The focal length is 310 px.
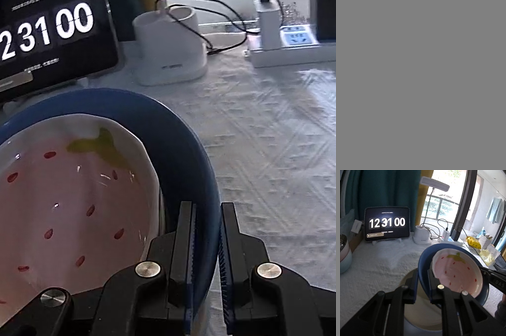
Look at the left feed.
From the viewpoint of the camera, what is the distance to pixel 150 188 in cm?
12.4

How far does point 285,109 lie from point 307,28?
0.160m

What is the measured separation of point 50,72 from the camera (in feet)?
1.390

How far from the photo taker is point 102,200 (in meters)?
0.178

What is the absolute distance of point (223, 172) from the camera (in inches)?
11.13

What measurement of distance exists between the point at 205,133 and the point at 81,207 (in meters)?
0.177

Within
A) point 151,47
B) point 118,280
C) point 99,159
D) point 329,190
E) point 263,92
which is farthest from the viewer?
point 151,47

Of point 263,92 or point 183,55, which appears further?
point 183,55

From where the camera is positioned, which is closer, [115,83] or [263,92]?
[263,92]

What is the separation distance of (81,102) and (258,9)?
0.265 metres

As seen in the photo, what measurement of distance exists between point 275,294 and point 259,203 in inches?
7.37

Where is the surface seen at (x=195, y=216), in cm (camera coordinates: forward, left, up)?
(10.9, -0.9, -1.7)

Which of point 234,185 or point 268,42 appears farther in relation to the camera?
point 268,42

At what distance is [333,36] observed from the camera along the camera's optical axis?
0.335 meters

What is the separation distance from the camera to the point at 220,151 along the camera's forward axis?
30.0 cm

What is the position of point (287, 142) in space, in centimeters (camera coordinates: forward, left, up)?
(28.6, -11.8, 2.4)

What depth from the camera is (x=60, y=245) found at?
0.178 metres

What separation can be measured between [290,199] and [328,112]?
0.121m

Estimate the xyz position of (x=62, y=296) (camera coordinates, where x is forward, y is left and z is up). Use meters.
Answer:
(0.074, 0.029, -0.035)

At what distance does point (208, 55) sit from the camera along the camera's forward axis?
41.7 cm

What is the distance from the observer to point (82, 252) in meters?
0.174

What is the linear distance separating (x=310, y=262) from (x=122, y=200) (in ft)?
0.480

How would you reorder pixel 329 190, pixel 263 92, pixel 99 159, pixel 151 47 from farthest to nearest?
pixel 151 47 → pixel 263 92 → pixel 329 190 → pixel 99 159
